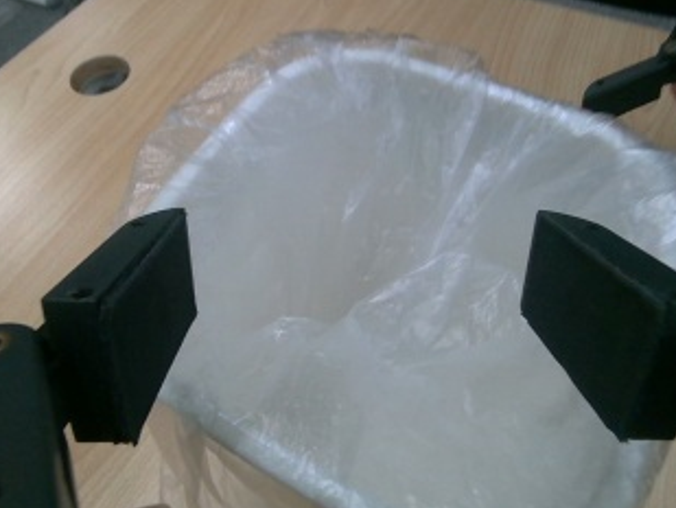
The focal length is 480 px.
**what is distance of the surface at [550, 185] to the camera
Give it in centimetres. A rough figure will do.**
15

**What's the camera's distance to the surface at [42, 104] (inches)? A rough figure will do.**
15

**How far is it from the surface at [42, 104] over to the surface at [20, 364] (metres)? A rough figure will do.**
0.39

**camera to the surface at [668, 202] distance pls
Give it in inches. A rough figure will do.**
5

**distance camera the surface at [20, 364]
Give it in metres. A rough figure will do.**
0.06

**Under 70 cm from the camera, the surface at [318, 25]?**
yes

